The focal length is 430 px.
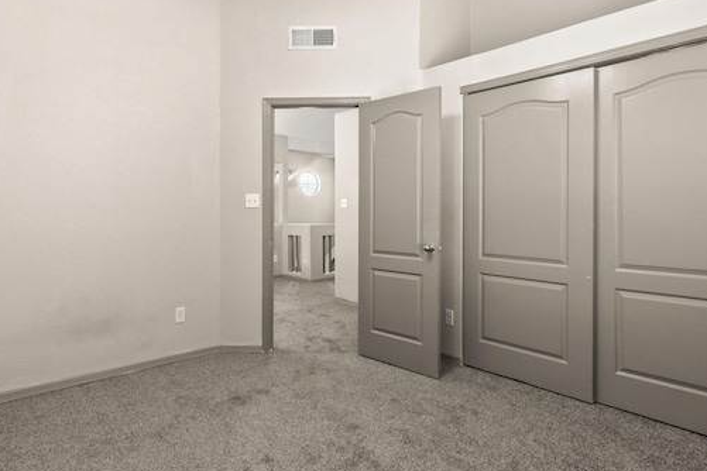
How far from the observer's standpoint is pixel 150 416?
7.86 feet

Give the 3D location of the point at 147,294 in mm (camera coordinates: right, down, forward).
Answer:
(-1478, 415, 3144)

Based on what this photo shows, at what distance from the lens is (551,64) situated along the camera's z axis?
257 cm

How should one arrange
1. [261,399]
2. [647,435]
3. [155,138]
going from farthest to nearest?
[155,138]
[261,399]
[647,435]

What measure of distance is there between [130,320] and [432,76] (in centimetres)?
283

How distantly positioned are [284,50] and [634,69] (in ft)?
7.91

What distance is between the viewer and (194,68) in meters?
3.25

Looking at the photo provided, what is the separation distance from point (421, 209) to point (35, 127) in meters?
2.46

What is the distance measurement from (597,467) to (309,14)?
3413mm

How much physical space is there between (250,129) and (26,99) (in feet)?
4.56

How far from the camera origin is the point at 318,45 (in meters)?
3.32

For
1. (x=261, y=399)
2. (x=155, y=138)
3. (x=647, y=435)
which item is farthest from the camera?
(x=155, y=138)

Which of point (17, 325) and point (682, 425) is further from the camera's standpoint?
point (17, 325)

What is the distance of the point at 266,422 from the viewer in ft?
7.56

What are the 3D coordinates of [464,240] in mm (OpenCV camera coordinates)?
(808, 32, 3062)

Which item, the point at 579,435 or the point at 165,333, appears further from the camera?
the point at 165,333

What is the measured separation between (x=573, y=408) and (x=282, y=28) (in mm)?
3301

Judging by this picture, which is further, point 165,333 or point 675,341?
point 165,333

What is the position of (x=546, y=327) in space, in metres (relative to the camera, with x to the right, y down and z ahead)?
(1.22, 0.58, 2.67)

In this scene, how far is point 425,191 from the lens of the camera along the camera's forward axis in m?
2.91

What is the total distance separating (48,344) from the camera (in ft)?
9.03

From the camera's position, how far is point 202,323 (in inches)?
134

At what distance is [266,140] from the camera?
3372 millimetres
